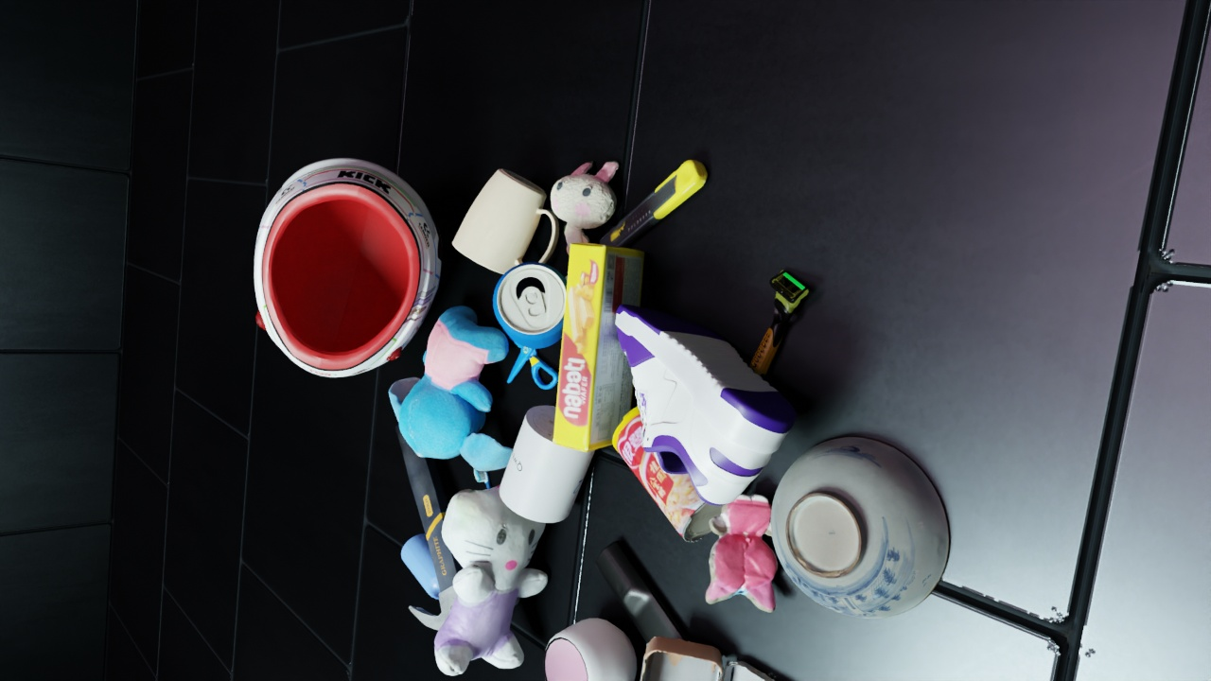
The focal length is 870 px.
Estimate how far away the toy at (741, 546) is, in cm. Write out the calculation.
Edges: (763, 497), (754, 605)
Actual size parallel to the image plane ≈ 9.7 cm
Size in pixels = √((763 − 754)² + (605 − 497)²) = 108 px
Distance = focal length × actual size ÷ size in pixels = 870 × 9.7 ÷ 108 = 78.1 cm
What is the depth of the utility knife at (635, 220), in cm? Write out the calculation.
Edges: (565, 179), (705, 167)
Actual size parallel to the image plane ≈ 14.6 cm
Size in pixels = √((705 − 565)² + (179 − 167)²) = 141 px
Distance = focal length × actual size ÷ size in pixels = 870 × 14.6 ÷ 141 = 90.1 cm
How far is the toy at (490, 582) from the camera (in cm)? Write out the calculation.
Edges: (470, 490), (458, 675)
Actual size parallel to the image plane ≈ 20.9 cm
Size in pixels = √((470 − 458)² + (675 − 490)²) = 185 px
Distance = focal length × actual size ÷ size in pixels = 870 × 20.9 ÷ 185 = 98.3 cm
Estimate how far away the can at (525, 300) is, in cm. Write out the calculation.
Edges: (532, 262), (532, 349)
Actual size parallel to the image plane ≈ 9.2 cm
Size in pixels = 349 − 262 = 87 px
Distance = focal length × actual size ÷ size in pixels = 870 × 9.2 ÷ 87 = 92.0 cm
